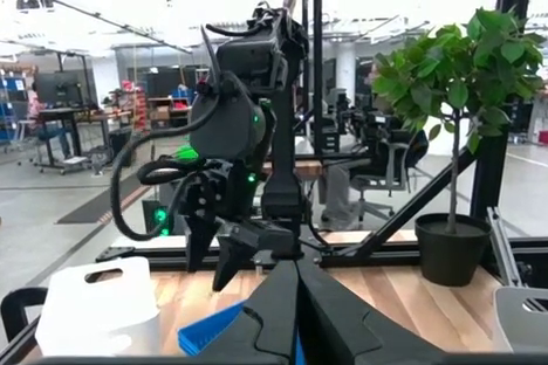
| TCP lateral offset to the blue basket at (198, 333) (cm) | left by 9.1 |
| TCP to the blue basket at (198, 333) along tool axis (cm) | 28.3 |
| the blue basket at (198, 333) up/down from approach axis (gripper frame) (cm) | down by 23.7 |
